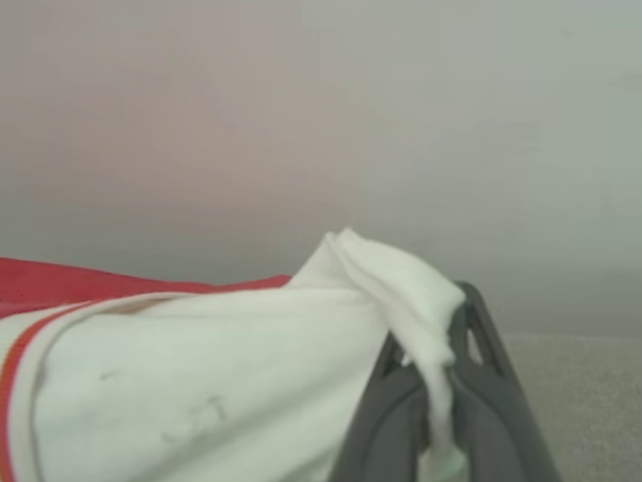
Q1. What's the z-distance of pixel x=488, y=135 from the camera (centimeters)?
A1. 35.3cm.

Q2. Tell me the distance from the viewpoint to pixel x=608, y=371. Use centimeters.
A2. 23.1cm.

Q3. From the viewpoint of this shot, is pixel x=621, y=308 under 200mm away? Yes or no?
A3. No.

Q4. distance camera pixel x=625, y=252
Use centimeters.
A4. 39.3cm.

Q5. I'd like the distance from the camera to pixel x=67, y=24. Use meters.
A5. 0.371m.

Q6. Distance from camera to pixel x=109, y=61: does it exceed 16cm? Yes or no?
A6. Yes.

